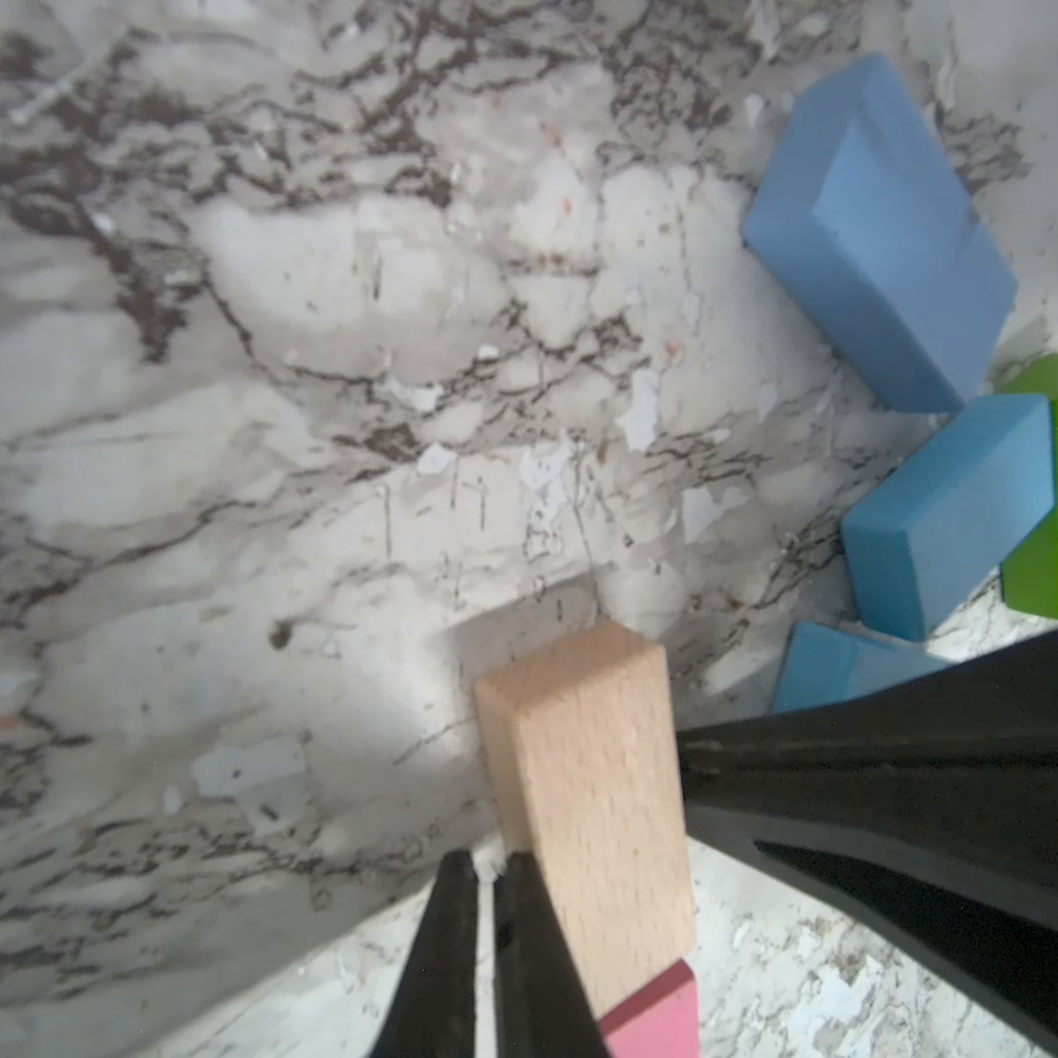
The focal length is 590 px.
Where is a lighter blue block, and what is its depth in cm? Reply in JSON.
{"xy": [861, 226], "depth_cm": 10.0}
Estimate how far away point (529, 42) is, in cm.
8.6
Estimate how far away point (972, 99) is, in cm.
13.1
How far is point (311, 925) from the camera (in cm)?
9.4
